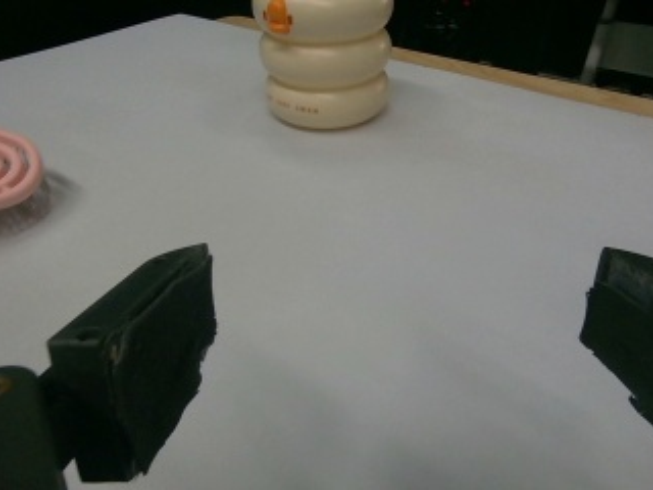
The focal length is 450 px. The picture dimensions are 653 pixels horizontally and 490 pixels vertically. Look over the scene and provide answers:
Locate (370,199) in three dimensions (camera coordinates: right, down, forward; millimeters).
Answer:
(28, -29, 277)

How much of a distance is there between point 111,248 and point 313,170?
13.3 cm

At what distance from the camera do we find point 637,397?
7.6cm

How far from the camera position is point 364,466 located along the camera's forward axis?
0.154 metres

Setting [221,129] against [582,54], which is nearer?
[221,129]

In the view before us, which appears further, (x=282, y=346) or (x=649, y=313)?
(x=282, y=346)

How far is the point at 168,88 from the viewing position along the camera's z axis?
0.431 m

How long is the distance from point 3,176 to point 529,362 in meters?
0.295

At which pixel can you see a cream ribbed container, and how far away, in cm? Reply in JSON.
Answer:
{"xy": [325, 62], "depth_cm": 30.8}

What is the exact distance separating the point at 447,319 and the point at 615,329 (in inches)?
4.78

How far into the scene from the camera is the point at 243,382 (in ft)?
0.600

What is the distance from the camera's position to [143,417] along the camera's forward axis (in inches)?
2.73

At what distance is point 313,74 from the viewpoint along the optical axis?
0.314 metres

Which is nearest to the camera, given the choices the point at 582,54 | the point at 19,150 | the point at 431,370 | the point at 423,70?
the point at 431,370

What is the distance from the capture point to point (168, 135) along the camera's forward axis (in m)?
0.356

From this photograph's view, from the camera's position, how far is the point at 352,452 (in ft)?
0.519

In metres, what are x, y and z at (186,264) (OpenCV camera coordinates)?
(-0.026, 0.004, 0.084)
